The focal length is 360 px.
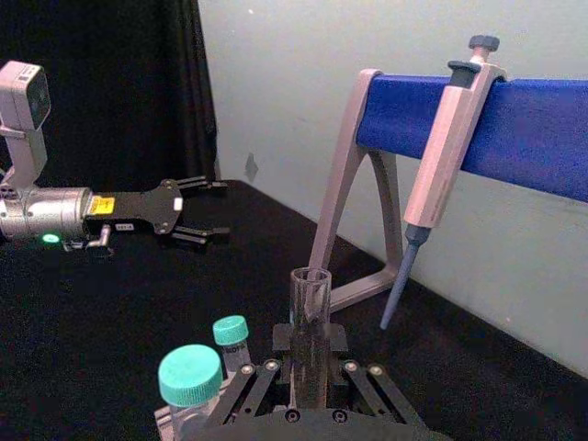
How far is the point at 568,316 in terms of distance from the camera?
1.141ft

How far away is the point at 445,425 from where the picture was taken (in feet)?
0.98

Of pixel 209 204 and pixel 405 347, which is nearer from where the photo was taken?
pixel 405 347

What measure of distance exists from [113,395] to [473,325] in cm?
38.1

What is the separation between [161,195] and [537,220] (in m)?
0.39

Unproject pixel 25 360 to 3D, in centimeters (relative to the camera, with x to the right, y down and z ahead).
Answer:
(-27.3, 14.3, 36.7)

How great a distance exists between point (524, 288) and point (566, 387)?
95mm

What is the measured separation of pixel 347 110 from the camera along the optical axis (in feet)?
1.20

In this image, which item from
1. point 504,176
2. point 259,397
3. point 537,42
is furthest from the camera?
point 537,42

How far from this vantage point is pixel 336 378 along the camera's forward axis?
13.6 cm

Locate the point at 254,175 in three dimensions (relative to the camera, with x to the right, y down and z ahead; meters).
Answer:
(-0.090, -0.107, 0.861)

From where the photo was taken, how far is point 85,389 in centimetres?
33.5

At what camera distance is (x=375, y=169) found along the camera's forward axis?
0.42 meters

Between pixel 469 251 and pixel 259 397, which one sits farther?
pixel 469 251

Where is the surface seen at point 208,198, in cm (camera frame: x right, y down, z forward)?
(-18.8, -4.9, 81.2)

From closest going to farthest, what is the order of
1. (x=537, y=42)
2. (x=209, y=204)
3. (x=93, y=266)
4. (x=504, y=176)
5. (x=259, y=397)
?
(x=259, y=397) → (x=504, y=176) → (x=537, y=42) → (x=93, y=266) → (x=209, y=204)

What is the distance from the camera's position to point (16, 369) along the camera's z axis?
355 mm

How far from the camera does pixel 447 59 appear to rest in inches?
15.33

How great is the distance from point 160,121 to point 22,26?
1.074 ft

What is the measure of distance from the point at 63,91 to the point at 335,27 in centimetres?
65.8

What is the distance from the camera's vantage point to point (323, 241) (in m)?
0.40

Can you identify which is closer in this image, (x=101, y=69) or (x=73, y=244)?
(x=73, y=244)

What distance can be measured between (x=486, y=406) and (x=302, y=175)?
1.548 feet
